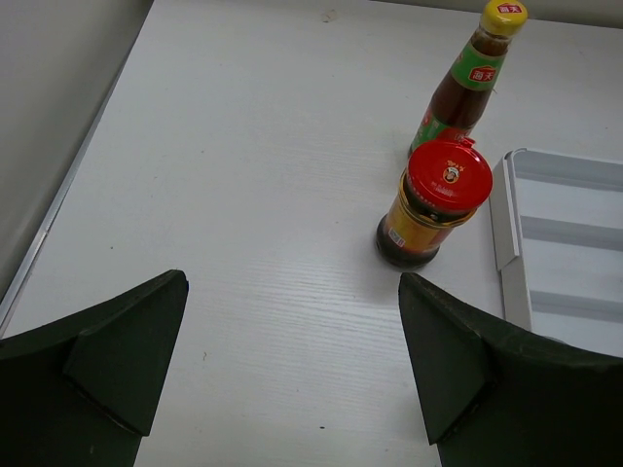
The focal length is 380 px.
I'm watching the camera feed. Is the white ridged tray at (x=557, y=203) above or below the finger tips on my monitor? above
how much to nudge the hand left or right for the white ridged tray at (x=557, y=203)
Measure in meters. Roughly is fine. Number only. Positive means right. 0.30
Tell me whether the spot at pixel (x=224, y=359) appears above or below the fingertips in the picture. below
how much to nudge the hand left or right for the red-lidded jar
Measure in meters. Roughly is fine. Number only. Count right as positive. 0.11
